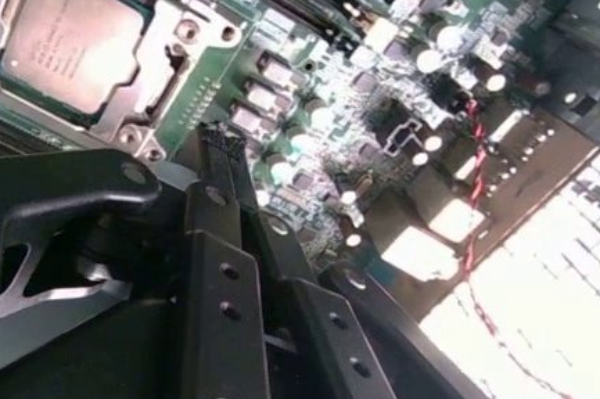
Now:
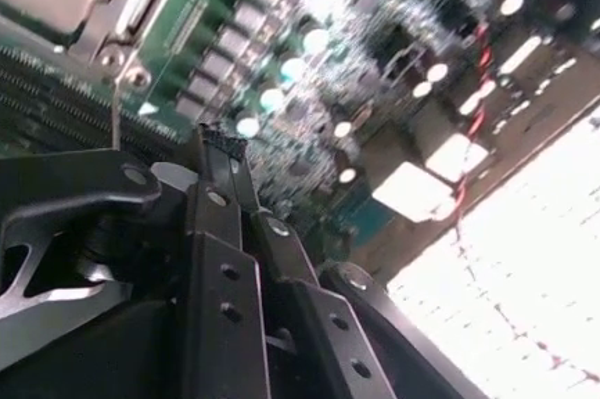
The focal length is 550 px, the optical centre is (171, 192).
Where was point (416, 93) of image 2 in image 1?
[415, 162]
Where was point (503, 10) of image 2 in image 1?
[489, 87]
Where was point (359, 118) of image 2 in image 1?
[362, 186]
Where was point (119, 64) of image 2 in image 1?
[137, 141]
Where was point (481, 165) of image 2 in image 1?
[480, 227]
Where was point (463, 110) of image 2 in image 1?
[458, 176]
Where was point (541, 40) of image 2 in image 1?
[522, 113]
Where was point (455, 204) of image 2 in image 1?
[458, 264]
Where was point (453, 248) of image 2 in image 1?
[461, 307]
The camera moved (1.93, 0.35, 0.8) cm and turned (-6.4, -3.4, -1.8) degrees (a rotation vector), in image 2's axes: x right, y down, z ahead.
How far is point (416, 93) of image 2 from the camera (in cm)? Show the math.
Match in image 1: (415, 162)
Lens distortion: small
With the camera's turn undone = (415, 162) rotated by (6.4, 3.4, 1.8) degrees = (460, 107)
Parallax in x = 460 - 416 = 44 px
Pixels from centre = 460 - 171 = 289 px
Depth = (focal length * move right - pixels from centre * move ahead) / parallax = (550 * 1.93 - 289 * 0.8) / 44 = (1061.5 - 231.2) / 44 = 830.3 / 44 = 18.9 cm
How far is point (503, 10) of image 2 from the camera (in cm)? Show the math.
Match in image 1: (489, 87)
Lens distortion: small
With the camera's turn undone = (489, 87) rotated by (6.4, 3.4, 1.8) degrees = (548, 28)
Parallax in x = 548 - 503 = 45 px
Pixels from centre = 548 - 171 = 377 px
Depth = (focal length * move right - pixels from centre * move ahead) / parallax = (550 * 1.93 - 377 * 0.8) / 45 = (1061.5 - 301.6) / 45 = 759.9 / 45 = 16.9 cm
